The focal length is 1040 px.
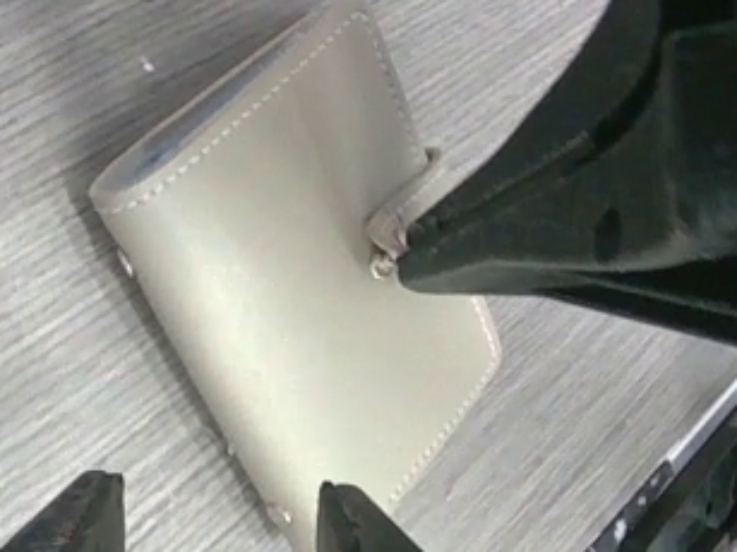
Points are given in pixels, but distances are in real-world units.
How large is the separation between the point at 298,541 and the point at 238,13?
118 mm

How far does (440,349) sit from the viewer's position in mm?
254

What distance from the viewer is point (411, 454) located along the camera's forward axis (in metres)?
0.25

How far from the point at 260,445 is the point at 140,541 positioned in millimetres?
34

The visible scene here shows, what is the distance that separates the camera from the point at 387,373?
0.24 metres

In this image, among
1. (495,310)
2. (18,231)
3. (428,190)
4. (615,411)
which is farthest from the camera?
(615,411)

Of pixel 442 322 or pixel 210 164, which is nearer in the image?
pixel 210 164

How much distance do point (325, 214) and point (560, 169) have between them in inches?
2.35

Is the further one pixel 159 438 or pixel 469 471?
pixel 469 471

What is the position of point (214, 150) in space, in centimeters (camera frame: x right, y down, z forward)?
(-2.9, -2.4, 19.7)

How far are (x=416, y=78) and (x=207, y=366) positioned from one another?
101 millimetres

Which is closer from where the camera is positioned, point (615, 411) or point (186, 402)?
point (186, 402)

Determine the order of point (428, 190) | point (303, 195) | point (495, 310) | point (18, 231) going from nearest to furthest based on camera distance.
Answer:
point (18, 231) → point (303, 195) → point (428, 190) → point (495, 310)

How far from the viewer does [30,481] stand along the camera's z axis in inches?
7.69

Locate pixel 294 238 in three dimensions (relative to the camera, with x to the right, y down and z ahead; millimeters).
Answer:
(-16, -7, 215)

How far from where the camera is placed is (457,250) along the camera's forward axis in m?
0.20

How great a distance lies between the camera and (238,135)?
20.0cm

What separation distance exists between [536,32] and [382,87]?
9.1 cm

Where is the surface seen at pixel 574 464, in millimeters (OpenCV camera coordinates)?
(68, 63, 352)

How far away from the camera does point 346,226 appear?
0.23 metres

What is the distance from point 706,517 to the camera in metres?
0.41

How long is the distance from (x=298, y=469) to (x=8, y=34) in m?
0.11

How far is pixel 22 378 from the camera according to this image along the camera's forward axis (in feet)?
0.63
